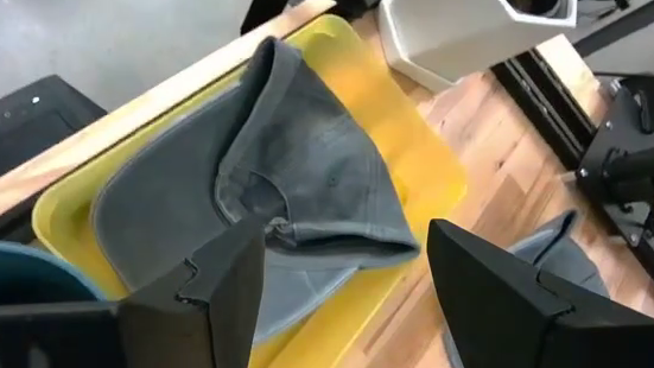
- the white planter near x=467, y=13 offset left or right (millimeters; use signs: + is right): 106
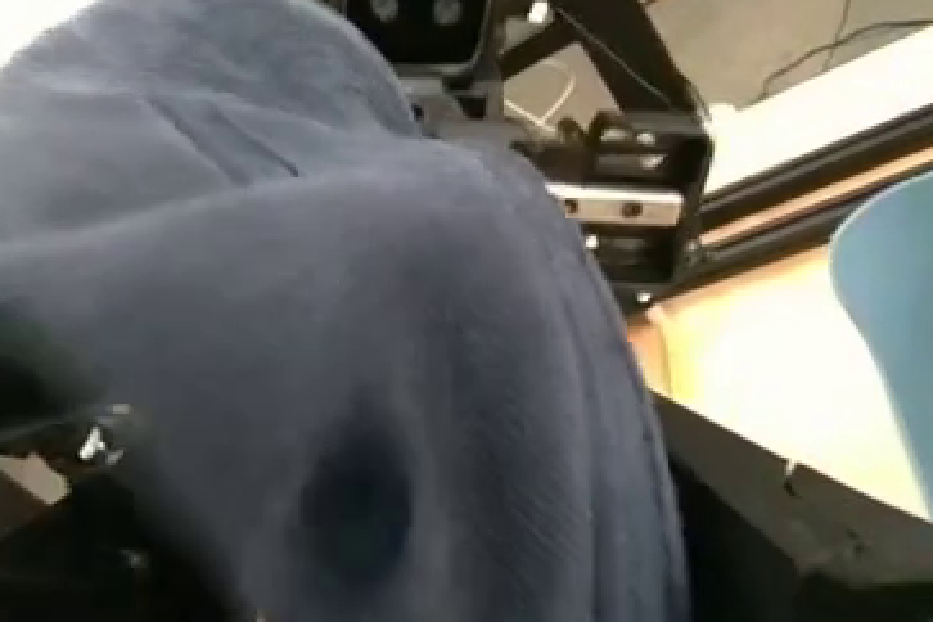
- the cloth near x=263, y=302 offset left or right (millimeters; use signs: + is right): -18
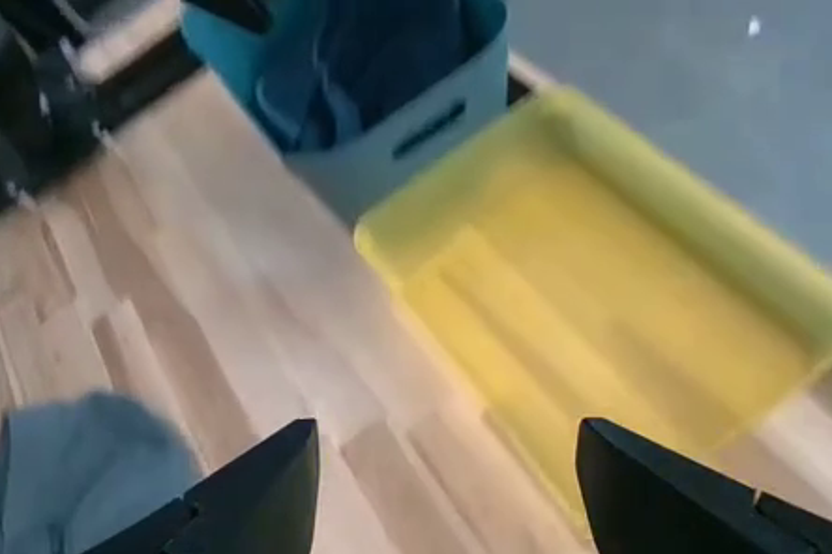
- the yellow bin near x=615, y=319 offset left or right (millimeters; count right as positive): 134
